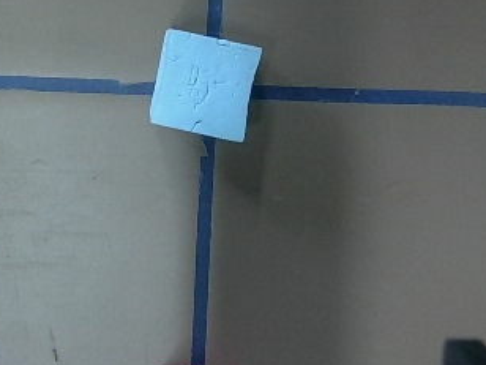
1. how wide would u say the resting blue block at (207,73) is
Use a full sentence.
The true width of the resting blue block at (207,73) is 0.060 meters.
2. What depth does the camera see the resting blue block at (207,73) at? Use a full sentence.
Measured from the camera, the resting blue block at (207,73) is 0.455 meters away.
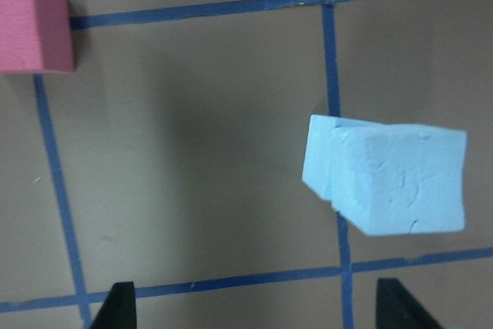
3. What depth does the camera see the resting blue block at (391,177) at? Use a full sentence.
Measured from the camera, the resting blue block at (391,177) is 0.249 meters away.
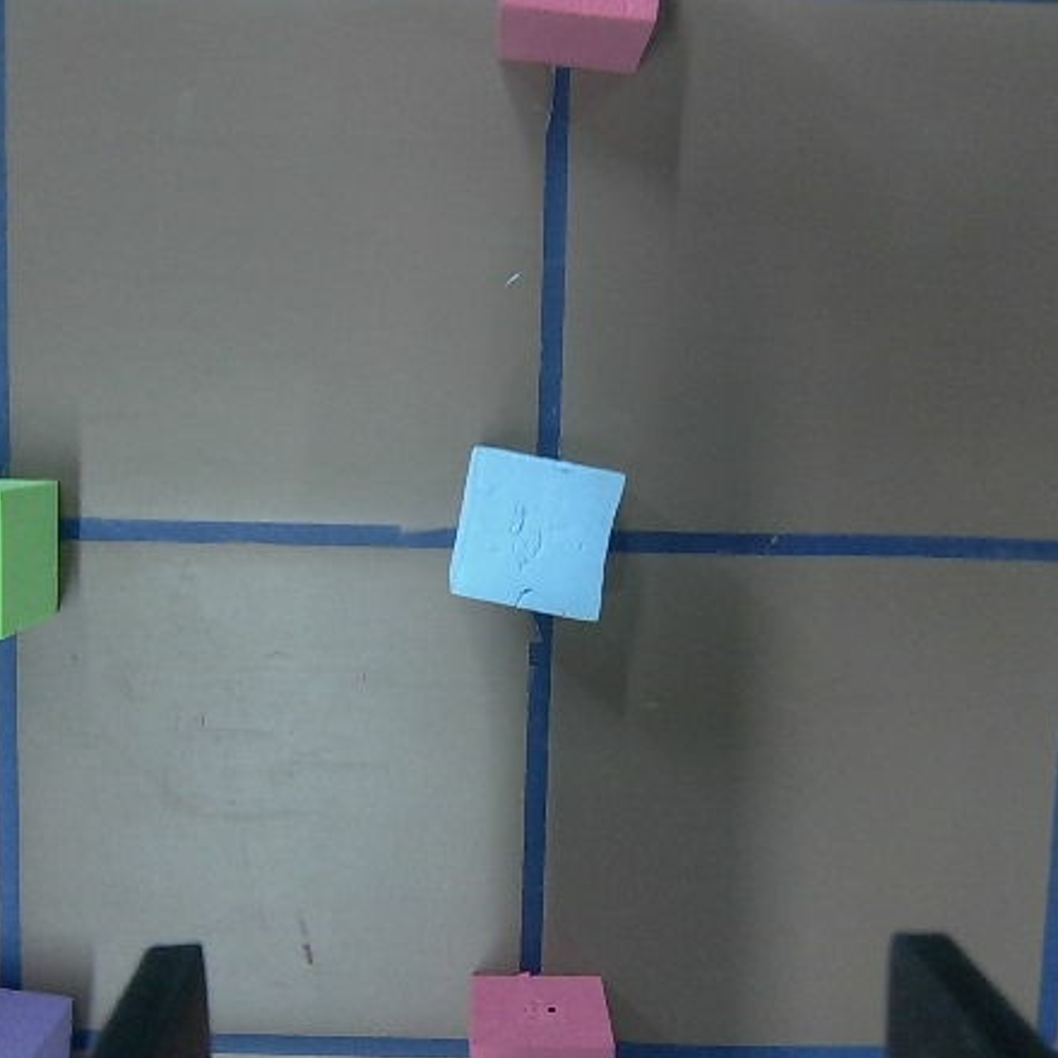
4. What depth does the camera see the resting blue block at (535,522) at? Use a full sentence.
Measured from the camera, the resting blue block at (535,522) is 0.440 meters away.
